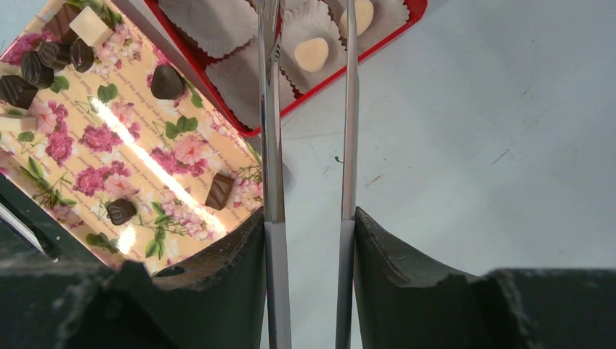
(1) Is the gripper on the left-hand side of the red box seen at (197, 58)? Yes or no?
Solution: No
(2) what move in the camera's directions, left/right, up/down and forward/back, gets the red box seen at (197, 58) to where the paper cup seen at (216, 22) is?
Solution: 2.0 cm right, 3.6 cm up, 0.2 cm back
